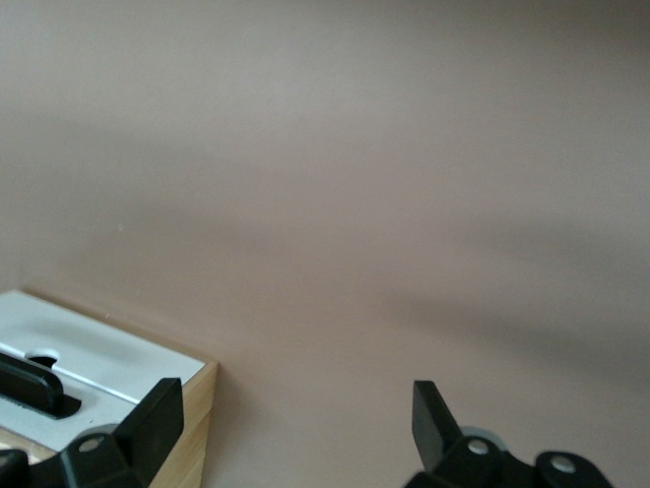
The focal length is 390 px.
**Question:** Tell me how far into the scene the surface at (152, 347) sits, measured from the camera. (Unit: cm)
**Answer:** About 51.1 centimetres

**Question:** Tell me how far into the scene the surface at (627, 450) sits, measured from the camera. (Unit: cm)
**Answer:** About 41.1 centimetres

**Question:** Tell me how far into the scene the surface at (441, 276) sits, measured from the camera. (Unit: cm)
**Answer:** About 41.7 centimetres

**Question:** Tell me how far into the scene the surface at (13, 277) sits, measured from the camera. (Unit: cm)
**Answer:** About 57.6 centimetres

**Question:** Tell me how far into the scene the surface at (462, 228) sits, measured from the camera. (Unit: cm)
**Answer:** About 40.0 centimetres

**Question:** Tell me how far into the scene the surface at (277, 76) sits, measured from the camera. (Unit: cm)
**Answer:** About 41.1 centimetres

